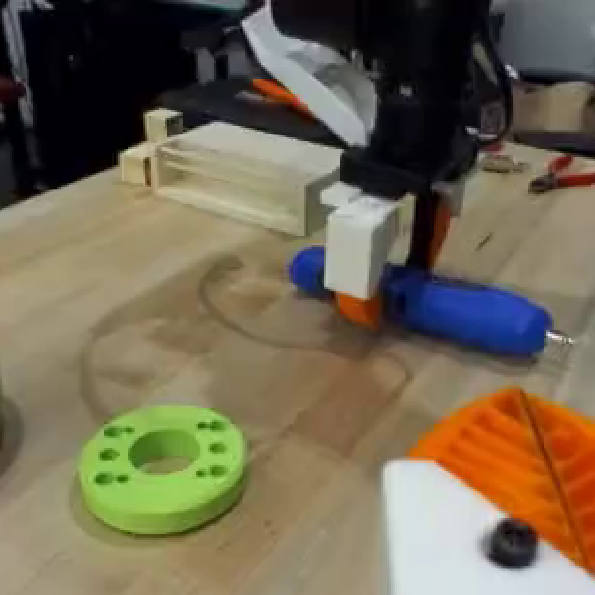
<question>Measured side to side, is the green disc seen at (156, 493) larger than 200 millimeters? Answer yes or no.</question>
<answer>No</answer>
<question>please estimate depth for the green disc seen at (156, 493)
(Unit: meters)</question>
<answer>Approximately 0.359 meters</answer>
